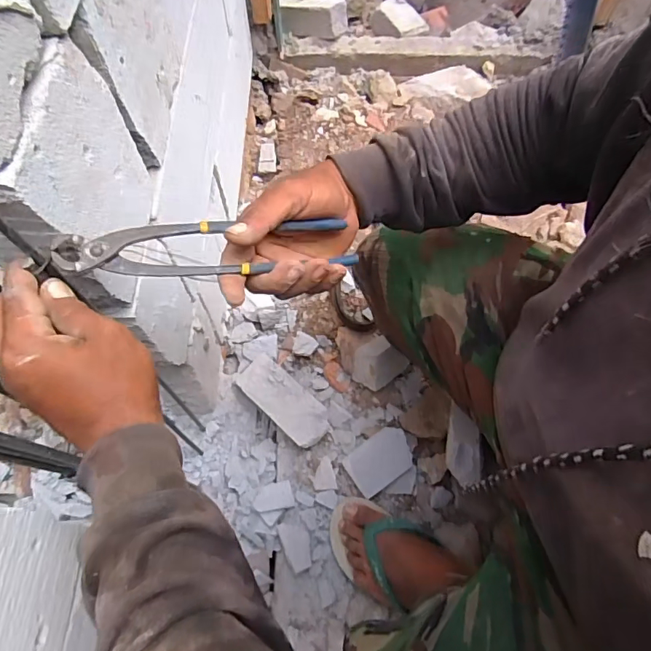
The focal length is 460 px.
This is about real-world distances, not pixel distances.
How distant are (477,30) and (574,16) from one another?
1.082 feet

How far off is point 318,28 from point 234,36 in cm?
42.7

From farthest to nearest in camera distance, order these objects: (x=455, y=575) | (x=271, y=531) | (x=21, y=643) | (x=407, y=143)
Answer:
(x=271, y=531) > (x=455, y=575) > (x=407, y=143) > (x=21, y=643)

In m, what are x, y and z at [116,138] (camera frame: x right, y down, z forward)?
(-0.198, -0.176, 0.439)

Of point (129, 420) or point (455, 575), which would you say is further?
point (455, 575)

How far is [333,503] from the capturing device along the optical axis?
2.443 ft

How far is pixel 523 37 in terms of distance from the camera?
52.57 inches

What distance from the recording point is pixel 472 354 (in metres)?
0.500

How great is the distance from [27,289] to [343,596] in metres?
0.612

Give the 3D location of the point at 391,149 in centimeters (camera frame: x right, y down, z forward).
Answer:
(5.9, -15.9, 42.0)

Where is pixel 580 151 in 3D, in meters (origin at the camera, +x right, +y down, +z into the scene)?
(0.219, -0.149, 0.399)

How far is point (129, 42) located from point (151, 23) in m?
0.086

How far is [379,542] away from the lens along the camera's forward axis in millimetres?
665

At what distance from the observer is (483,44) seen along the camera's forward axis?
51.89 inches

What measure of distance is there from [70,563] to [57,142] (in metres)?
0.325

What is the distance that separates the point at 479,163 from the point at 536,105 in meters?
0.063

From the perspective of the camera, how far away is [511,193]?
1.439 ft

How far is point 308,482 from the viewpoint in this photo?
766 mm

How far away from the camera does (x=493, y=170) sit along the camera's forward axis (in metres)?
0.425

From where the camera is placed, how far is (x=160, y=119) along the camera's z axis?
21.62 inches

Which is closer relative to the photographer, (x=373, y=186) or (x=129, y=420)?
(x=129, y=420)

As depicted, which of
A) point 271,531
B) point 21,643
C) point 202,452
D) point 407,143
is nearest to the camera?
point 21,643

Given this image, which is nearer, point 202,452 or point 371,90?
point 202,452
